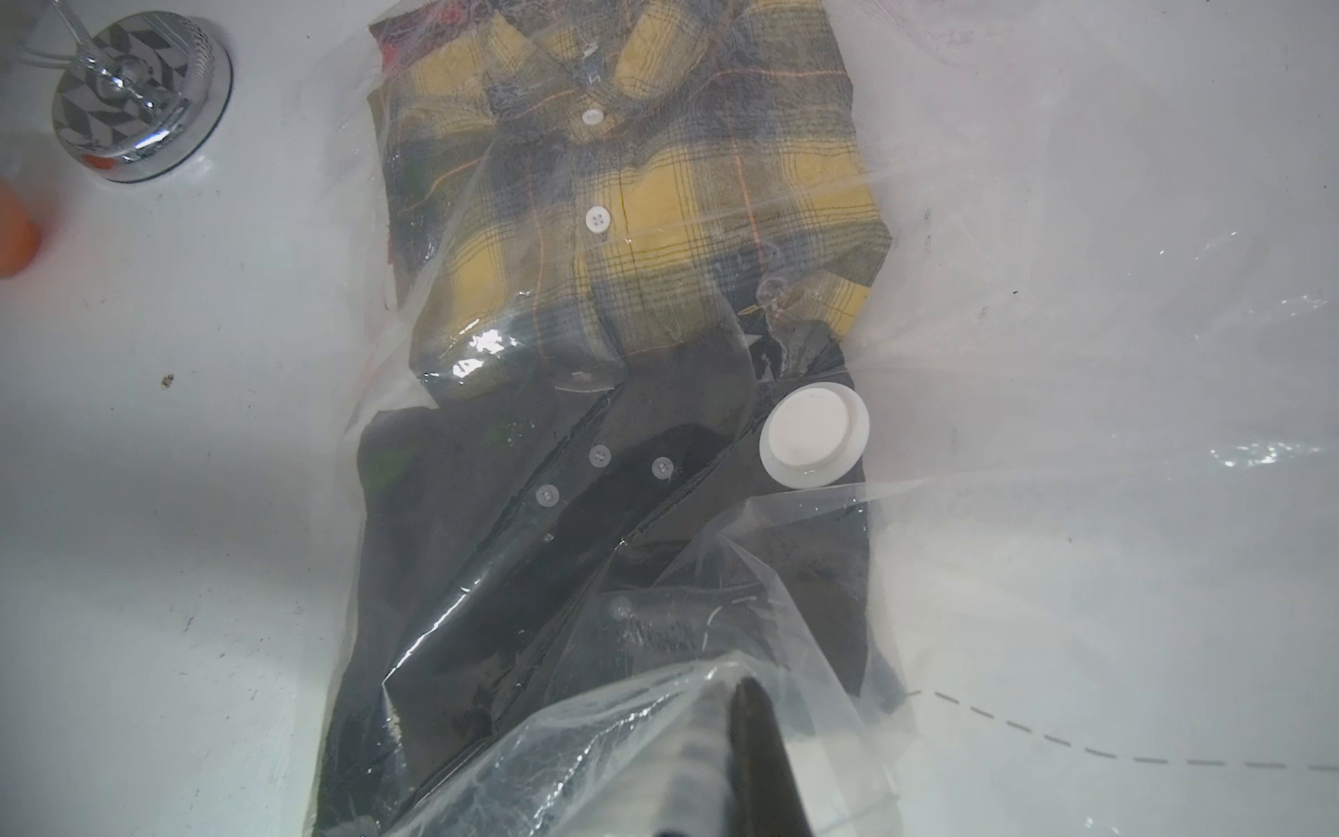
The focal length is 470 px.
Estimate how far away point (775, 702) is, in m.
0.216
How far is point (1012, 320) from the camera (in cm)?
27.5
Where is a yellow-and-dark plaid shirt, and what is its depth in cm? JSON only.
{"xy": [667, 114], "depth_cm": 25.4}
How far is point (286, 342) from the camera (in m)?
0.331
